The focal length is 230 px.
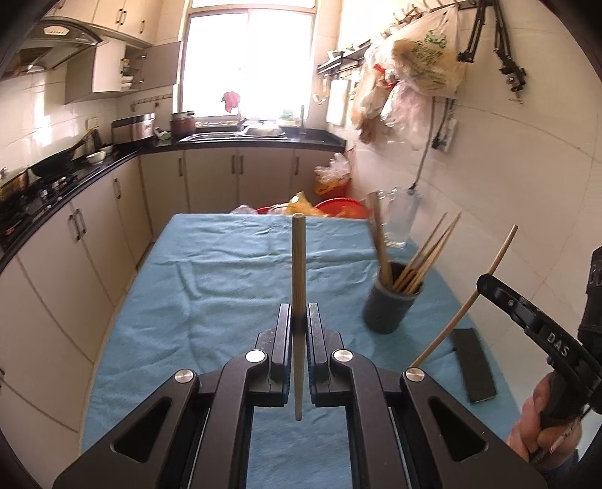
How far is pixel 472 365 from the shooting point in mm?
289

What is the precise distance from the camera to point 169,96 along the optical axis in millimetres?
1414

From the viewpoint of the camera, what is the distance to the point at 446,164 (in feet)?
1.95

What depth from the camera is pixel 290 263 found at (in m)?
0.49

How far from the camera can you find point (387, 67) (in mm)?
522

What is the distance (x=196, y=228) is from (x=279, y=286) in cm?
29.1

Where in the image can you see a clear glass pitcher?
(399,218)

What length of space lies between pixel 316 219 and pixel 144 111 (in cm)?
196.0

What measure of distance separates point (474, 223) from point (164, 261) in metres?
0.79

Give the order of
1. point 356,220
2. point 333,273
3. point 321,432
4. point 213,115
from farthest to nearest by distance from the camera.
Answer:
point 213,115
point 356,220
point 333,273
point 321,432

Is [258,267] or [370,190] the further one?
[370,190]

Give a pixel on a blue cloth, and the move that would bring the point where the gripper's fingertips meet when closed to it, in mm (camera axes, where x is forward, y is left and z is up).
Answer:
[226,271], offset (315, 145, -6)

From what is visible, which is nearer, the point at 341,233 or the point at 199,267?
the point at 199,267

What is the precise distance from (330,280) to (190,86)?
81.83 inches

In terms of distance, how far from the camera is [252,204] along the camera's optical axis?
158.8 centimetres

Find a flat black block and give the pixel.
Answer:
[474, 365]

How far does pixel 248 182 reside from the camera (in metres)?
1.49

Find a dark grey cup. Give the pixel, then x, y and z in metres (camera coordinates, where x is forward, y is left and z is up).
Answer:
(391, 305), at (0.323, -0.139, -0.082)

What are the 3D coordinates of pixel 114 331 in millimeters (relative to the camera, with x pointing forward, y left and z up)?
(275, 306, -134)

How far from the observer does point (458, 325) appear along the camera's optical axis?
381mm

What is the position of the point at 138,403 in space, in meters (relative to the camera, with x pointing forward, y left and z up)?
(0.200, 0.213, -0.201)

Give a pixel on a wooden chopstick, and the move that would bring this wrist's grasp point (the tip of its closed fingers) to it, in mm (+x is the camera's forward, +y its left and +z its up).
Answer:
(298, 263), offset (-24, 0, 29)
